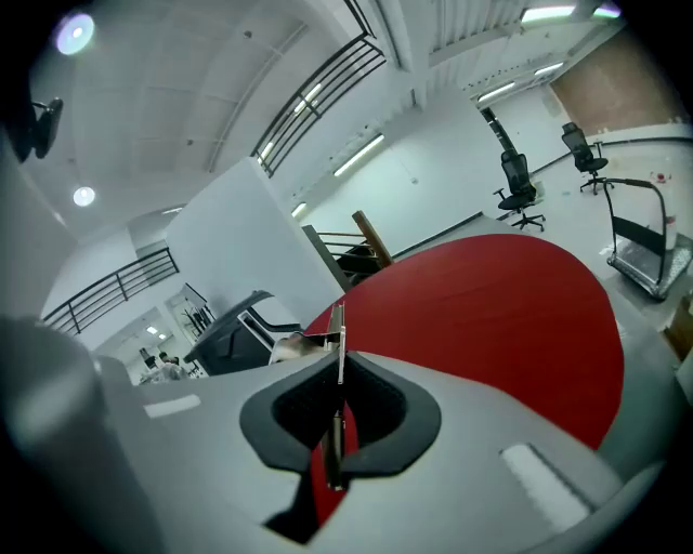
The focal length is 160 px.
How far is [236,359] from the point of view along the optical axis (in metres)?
0.713

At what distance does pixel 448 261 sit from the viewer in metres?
0.552

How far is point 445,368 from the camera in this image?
9.16 inches

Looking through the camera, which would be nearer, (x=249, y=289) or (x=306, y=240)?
(x=306, y=240)

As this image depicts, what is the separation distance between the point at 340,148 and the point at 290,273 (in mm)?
2941

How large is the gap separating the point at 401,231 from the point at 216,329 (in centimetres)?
373.2

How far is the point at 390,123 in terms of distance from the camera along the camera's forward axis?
2.681m

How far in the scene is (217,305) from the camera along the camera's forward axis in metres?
2.189

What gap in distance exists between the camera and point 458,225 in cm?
307.1

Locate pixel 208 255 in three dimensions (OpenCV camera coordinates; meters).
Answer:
(-1.812, -0.208, 1.775)

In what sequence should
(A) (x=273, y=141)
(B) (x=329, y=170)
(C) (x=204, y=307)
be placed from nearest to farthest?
(C) (x=204, y=307)
(A) (x=273, y=141)
(B) (x=329, y=170)

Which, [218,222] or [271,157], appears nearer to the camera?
[218,222]

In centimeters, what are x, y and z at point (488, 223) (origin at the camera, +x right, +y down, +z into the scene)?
(245.2, -83.0, 221.8)

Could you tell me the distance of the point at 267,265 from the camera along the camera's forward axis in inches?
53.71

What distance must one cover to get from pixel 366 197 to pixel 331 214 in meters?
1.019

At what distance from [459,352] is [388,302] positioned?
13.14 inches

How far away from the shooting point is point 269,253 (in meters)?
1.313

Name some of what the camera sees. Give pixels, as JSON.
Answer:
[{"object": "thin metal stick", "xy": [342, 329]}]
